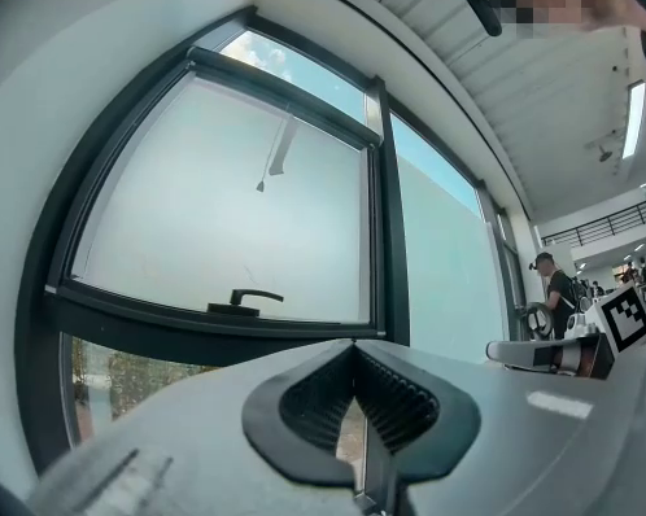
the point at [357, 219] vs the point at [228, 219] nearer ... point at [228, 219]
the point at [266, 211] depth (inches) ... 21
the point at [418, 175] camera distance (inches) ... 40
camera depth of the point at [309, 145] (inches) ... 26
